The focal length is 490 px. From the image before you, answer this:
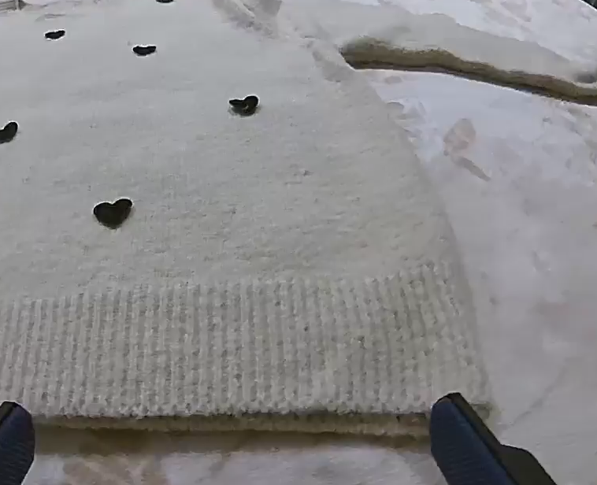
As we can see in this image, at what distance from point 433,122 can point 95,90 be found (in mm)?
244

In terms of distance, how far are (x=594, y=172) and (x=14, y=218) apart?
1.347ft

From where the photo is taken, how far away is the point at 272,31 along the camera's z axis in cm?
36.2

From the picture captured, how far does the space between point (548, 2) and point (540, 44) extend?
361 mm

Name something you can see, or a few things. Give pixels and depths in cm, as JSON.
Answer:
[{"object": "cream knitted sweater", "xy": [103, 173], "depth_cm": 24.0}]

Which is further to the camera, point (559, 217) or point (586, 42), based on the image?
point (586, 42)

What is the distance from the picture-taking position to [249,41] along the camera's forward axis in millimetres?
351

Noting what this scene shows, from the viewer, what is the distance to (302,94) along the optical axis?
0.300 meters

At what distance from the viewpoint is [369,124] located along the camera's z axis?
28.4 cm

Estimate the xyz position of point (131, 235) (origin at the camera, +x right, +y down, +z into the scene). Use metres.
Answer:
(-0.076, -0.004, 0.213)

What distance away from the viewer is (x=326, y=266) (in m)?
0.211

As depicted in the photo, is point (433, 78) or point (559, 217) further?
point (433, 78)

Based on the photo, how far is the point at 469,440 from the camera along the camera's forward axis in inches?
3.82

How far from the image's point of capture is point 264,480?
0.158 metres

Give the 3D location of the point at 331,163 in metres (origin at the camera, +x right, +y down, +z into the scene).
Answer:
(0.018, -0.042, 0.257)

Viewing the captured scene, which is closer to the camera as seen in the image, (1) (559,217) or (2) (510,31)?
(1) (559,217)

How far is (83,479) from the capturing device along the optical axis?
5.84 inches

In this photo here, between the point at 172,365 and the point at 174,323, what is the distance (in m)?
0.018
